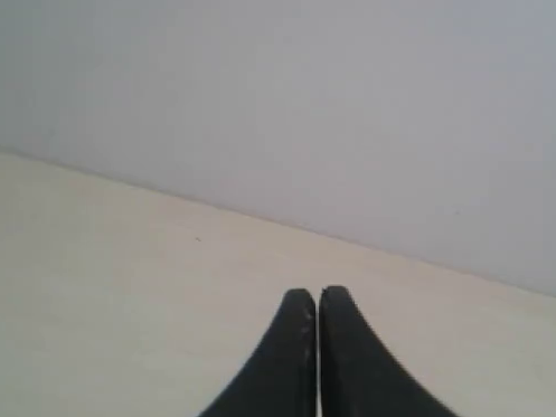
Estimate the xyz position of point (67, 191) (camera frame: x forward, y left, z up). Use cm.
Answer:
(62.4, 23.1, 1.9)

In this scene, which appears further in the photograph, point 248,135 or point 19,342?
point 248,135

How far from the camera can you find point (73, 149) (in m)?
0.623

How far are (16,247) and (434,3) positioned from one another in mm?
450

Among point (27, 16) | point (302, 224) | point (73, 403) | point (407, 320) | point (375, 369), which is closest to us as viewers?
point (375, 369)

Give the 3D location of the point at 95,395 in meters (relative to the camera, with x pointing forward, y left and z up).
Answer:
(0.447, 0.140, -0.143)

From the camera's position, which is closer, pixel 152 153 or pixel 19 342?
pixel 19 342

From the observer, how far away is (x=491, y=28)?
1.590 ft

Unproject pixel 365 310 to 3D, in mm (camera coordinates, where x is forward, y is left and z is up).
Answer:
(589, -93, -108)

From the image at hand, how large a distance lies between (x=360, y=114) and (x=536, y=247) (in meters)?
0.267

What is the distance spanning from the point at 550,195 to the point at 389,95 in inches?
8.39

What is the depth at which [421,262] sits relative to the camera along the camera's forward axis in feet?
2.202

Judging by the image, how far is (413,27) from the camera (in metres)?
0.493

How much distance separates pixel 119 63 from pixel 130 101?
0.041 m

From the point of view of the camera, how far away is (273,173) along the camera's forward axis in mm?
611

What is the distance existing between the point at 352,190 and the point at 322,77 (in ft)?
0.456

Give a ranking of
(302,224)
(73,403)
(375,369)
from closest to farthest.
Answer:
(375,369), (73,403), (302,224)

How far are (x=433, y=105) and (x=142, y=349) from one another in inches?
13.89

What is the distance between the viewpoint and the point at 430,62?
0.511 metres

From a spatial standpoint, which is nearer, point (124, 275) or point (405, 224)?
point (124, 275)

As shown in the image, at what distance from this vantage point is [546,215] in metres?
0.601

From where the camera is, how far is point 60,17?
1.747ft

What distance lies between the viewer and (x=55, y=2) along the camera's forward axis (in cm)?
52.5
